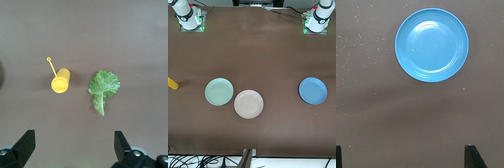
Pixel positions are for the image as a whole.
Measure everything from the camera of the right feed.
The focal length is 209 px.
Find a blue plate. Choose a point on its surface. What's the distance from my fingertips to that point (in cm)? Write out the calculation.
Where the fingertips would meet: at (403, 150), depth ≈ 16.4 cm
Blue plate: at (431, 45), depth ≈ 57.5 cm
Forward = object depth - fingertip depth = 57.5 - 16.4 = 41.1 cm
Right of the fingertips ≈ 5.0 cm
Down from the fingertips ≈ -13.4 cm
Distance = √(forward² + right² + down²) = √(41.1² + 5.0² + (-13.4)²) = 43.5 cm
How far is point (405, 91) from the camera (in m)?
0.602
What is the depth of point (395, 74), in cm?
59.2
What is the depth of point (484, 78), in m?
0.605
